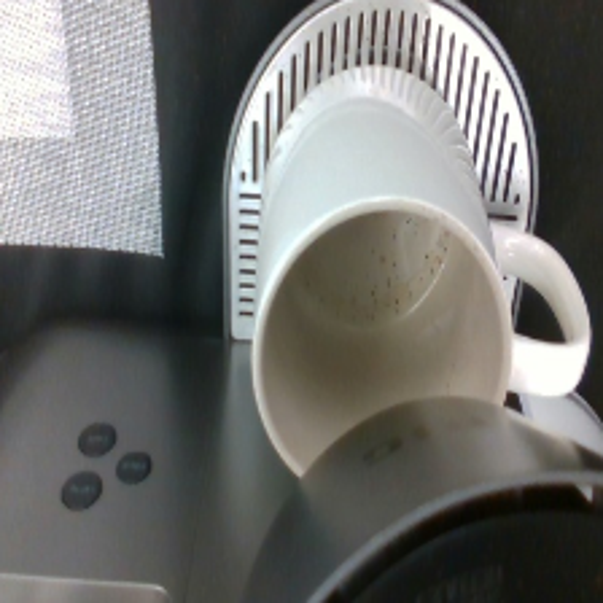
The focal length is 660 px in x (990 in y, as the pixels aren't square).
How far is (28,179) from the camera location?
13.47 inches

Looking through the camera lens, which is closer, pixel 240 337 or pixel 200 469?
pixel 200 469

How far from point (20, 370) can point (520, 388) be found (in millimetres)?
240

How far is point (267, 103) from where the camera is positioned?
0.300 m

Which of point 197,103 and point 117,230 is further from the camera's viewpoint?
point 117,230

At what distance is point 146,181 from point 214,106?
4.6cm

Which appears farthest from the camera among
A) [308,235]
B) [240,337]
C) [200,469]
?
[240,337]

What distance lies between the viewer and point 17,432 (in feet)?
0.988

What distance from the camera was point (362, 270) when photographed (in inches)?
12.75

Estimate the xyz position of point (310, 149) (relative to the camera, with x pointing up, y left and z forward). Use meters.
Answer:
(0.042, 0.000, 0.269)

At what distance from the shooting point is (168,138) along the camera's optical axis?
1.088 ft

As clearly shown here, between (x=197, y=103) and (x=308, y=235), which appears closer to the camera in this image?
(x=308, y=235)

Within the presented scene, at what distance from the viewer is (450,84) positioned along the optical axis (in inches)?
11.61

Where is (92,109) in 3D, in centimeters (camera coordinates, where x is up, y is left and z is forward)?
(6.4, 10.8, 32.8)

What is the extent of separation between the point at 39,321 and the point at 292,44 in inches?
7.11

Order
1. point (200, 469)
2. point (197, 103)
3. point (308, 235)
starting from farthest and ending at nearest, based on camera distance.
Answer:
point (197, 103), point (200, 469), point (308, 235)

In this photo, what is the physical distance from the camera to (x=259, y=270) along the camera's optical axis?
0.262 meters

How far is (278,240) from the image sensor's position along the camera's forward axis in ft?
0.796

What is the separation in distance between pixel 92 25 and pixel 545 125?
0.720ft

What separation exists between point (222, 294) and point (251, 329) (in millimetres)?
25

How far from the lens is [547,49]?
314mm

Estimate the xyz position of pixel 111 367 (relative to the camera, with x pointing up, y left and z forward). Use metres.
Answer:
(-0.022, 0.100, 0.332)

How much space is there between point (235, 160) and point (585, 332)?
0.527 ft
